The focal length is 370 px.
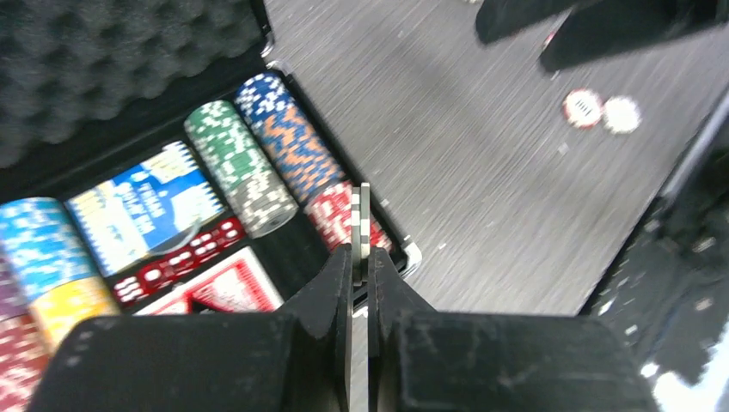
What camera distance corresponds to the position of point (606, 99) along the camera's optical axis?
0.378 metres

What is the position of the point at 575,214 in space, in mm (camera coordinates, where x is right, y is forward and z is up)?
(197, 346, -7)

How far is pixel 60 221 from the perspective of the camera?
25.9cm

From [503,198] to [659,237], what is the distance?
0.512ft

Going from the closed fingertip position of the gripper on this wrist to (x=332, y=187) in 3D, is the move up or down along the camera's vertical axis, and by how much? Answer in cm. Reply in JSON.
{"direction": "up", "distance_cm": 3.3}

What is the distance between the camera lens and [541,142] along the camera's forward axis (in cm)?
35.8

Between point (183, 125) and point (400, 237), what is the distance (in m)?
0.187

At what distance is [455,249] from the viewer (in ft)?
1.065

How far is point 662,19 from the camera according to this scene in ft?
0.621

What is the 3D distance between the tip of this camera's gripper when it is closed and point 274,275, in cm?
14.8

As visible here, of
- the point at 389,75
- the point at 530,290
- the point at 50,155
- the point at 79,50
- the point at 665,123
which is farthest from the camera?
the point at 665,123

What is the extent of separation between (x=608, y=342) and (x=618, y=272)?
37.4 cm

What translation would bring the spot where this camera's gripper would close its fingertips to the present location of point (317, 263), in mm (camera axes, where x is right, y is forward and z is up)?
(-34, 149, -28)

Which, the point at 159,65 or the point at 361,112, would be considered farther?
the point at 361,112

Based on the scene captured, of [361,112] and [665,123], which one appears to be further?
[665,123]

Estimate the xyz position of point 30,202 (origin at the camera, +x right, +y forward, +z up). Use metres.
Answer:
(-0.228, 0.252, 0.003)

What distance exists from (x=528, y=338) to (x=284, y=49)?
14.38 inches

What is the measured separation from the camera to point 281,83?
297mm

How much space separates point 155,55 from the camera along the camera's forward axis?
258mm

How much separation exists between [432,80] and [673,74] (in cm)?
27.0

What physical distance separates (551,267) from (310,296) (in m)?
0.304

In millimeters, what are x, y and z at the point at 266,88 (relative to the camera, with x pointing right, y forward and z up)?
(-76, 286, 91)

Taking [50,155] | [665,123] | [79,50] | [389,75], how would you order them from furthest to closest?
[665,123], [389,75], [50,155], [79,50]

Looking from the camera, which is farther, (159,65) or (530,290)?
(530,290)

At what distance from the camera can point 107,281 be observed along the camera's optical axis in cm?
26.2

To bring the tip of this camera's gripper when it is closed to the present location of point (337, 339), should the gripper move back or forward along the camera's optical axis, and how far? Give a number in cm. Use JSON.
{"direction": "back", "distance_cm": 6.1}

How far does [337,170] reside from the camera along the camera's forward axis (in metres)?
0.285
